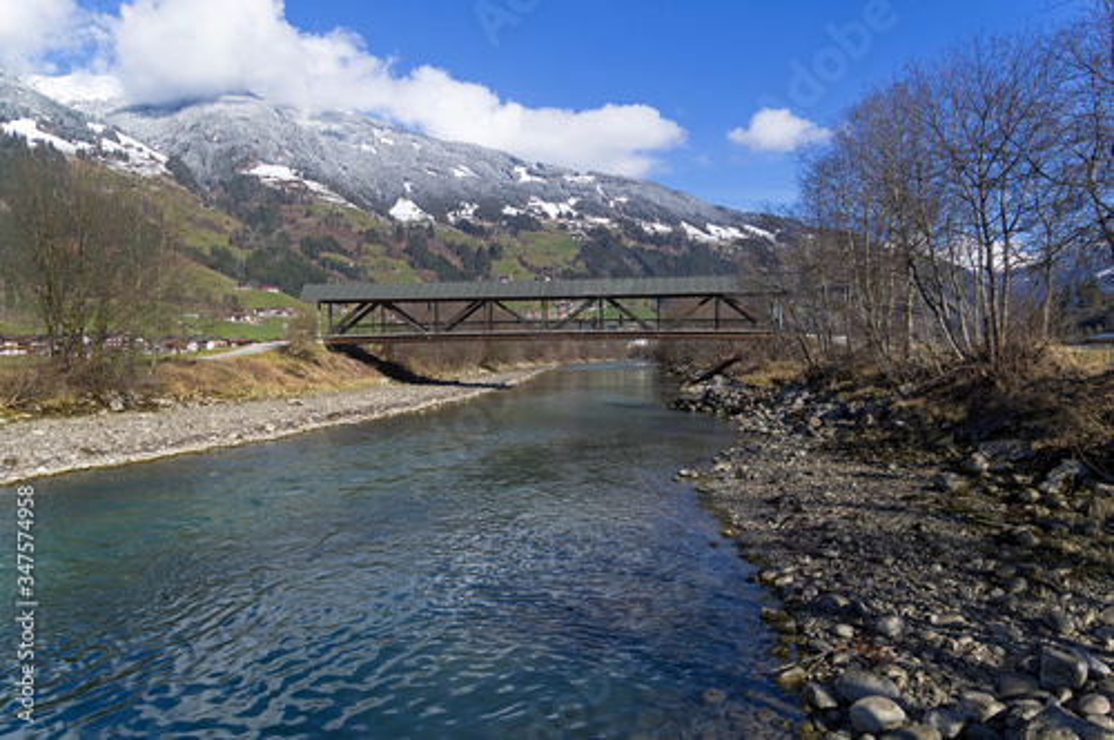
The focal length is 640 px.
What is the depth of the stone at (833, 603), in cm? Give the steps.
Endpoints: (817, 600), (852, 607)
Real size: about 38.6 cm
Size in the image = sqrt((852 - 817)^2 + (607 - 600)^2) = 36 px
Depth = focal length * real size / size in the image = 640 * 38.6 / 36 = 686.2 cm
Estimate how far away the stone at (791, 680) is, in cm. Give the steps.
Endpoints: (772, 677), (809, 677)
Real size: about 32.3 cm
Size in the image = 809 - 772 = 37 px
Depth = focal length * real size / size in the image = 640 * 32.3 / 37 = 558.7 cm
